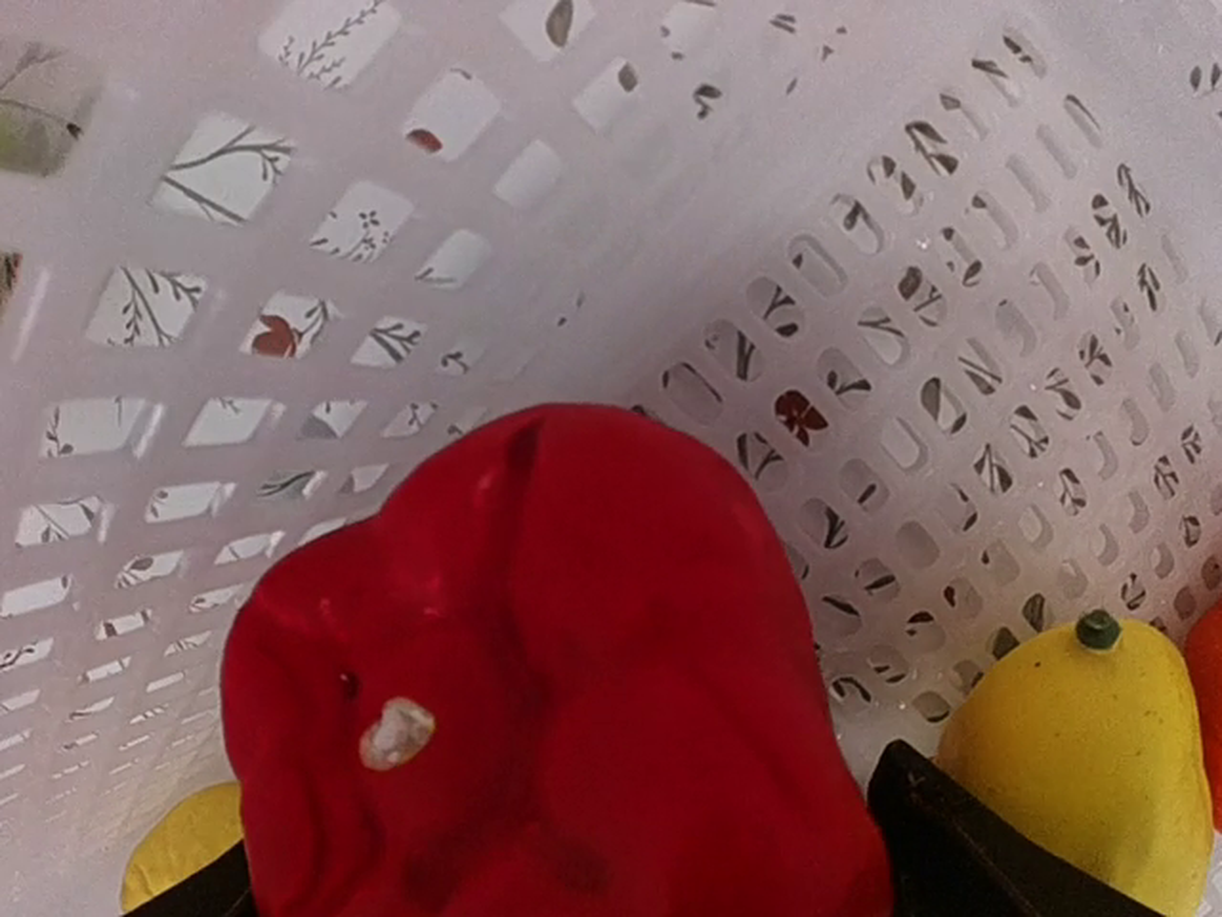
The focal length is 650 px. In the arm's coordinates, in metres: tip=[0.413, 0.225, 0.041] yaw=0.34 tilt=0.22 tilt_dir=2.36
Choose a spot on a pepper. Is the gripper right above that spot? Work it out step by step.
Pepper: pixel (527, 692)
Spot straight below the gripper: (634, 693)
Error right in the picture ≈ -0.008 m
Error up in the picture ≈ 0.032 m
Picture right, in the arm's axes = (cos(yaw), sin(yaw)) = (cos(0.34), sin(0.34)) = (0.943, 0.333)
Picture up, in the arm's axes = (-sin(yaw), cos(yaw)) = (-0.333, 0.943)
Move = error right × picture right + error up × picture up = -0.008 × (0.943, 0.333) + 0.032 × (-0.333, 0.943) = (-0.018, 0.028) m
Goal = tip + move = (0.413, 0.225) + (-0.018, 0.028) = (0.395, 0.253) m
Length of the move = √((-0.018)² + 0.028²) = 0.033 m
Lined up (within 0.02 m)? 0.033 ≥ 0.02, so no
